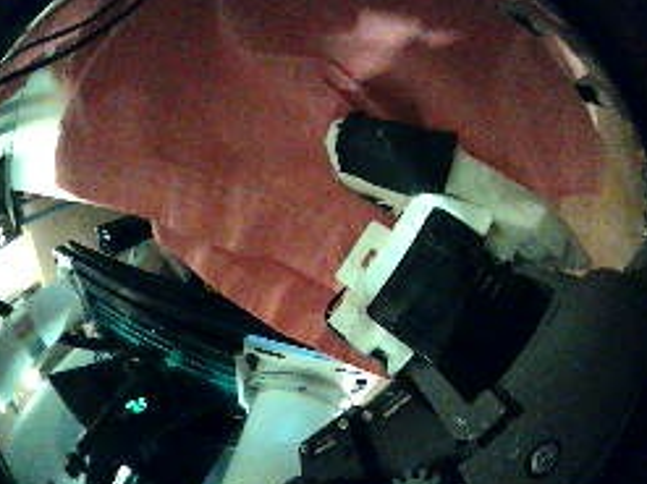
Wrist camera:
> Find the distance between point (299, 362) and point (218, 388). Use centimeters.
That's roughly 16.9 cm.
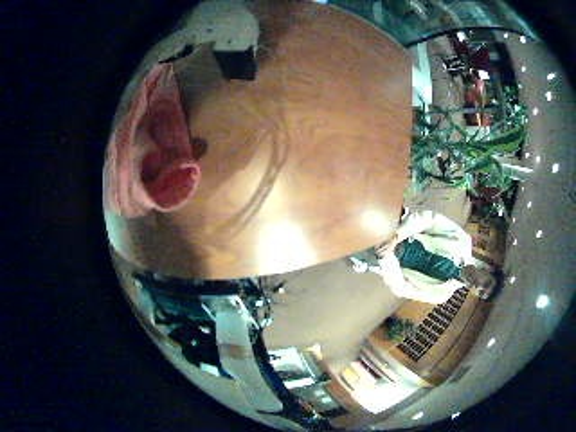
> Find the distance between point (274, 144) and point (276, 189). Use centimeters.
That's roughly 6.9 cm.
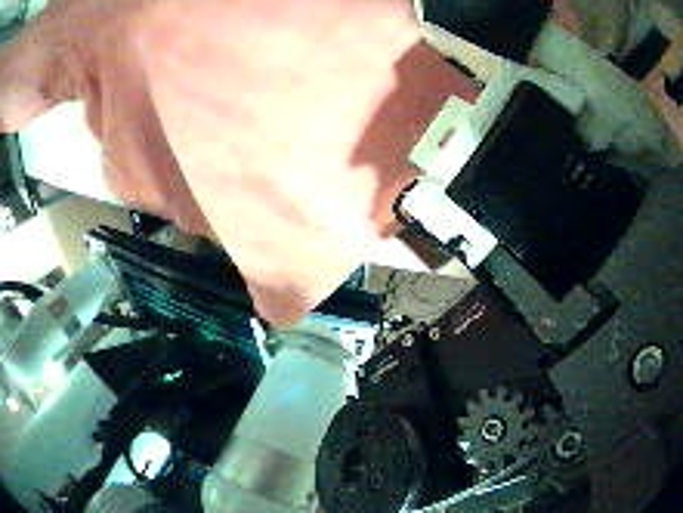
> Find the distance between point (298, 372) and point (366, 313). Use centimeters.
That's roughly 9.1 cm.
